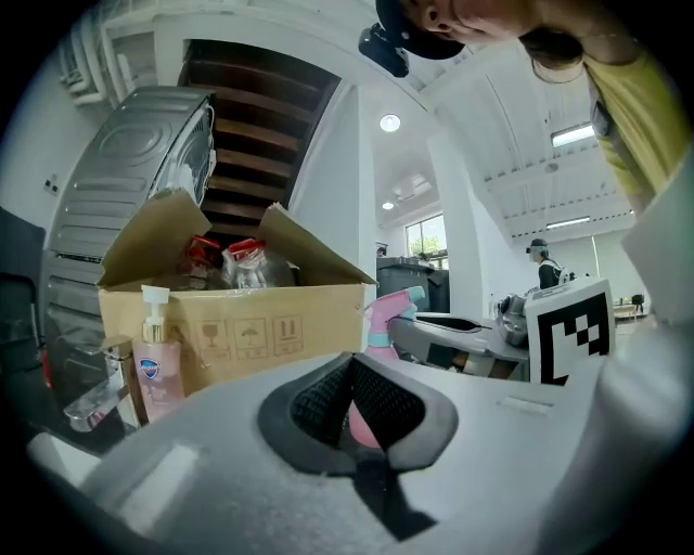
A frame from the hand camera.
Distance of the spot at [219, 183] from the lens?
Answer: 124.9 cm.
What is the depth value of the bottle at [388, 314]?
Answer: 18.5 cm.
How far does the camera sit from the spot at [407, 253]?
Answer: 701.0 cm.
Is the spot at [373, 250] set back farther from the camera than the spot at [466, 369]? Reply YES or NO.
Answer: YES.
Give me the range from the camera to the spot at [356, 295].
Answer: 32.3 cm.
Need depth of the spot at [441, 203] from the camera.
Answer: 117.7 cm.
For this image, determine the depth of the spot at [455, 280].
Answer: 106.5 cm.
